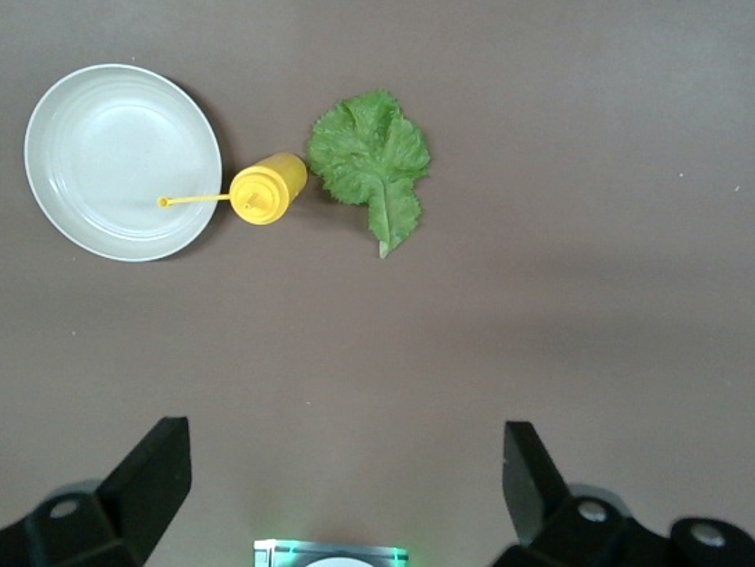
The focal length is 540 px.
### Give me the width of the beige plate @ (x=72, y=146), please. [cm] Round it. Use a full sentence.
The true width of the beige plate @ (x=72, y=146) is 20 cm.

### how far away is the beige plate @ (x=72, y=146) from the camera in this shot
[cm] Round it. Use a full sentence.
From the viewpoint of this photo, the beige plate @ (x=72, y=146) is 55 cm away.

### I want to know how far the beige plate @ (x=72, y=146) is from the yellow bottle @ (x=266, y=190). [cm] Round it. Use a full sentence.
The vector from the beige plate @ (x=72, y=146) to the yellow bottle @ (x=266, y=190) has a length of 27 cm.

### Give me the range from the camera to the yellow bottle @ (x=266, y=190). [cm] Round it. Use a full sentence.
The camera is separated from the yellow bottle @ (x=266, y=190) by 42 cm.

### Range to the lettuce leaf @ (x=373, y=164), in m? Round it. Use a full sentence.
The lettuce leaf @ (x=373, y=164) is at a depth of 0.55 m.

